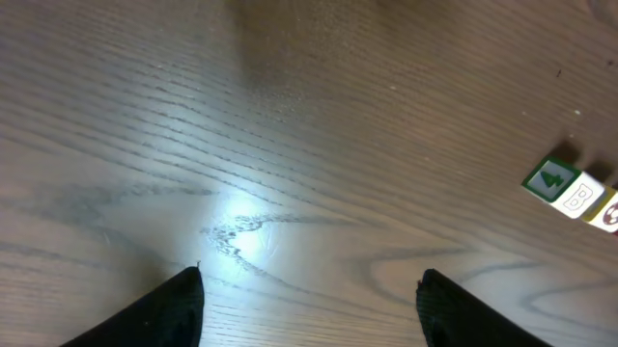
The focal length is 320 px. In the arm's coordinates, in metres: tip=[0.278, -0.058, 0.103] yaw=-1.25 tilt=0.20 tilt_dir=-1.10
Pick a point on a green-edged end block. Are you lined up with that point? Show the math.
Green-edged end block: pixel (554, 174)
Going straight down, the gripper lands at: (274, 152)
Error right in the image ≈ 0.200 m
Error up in the image ≈ -0.021 m
Image right, in the arm's axes = (cos(yaw), sin(yaw)) = (cos(-1.25), sin(-1.25)) = (0.315, -0.949)
Image up, in the arm's axes = (-sin(yaw), cos(yaw)) = (0.949, 0.315)
Move = error right × image right + error up × image up = 0.200 × (0.315, -0.949) + (-0.021) × (0.949, 0.315) = (0.043, -0.196) m
New position = tip + move = (0.278, -0.058) + (0.043, -0.196) = (0.321, -0.254) m
Length of the move = √(0.043² + (-0.196)²) = 0.201 m
Lined up (within 0.02 m)? 0.201 ≥ 0.02, so no
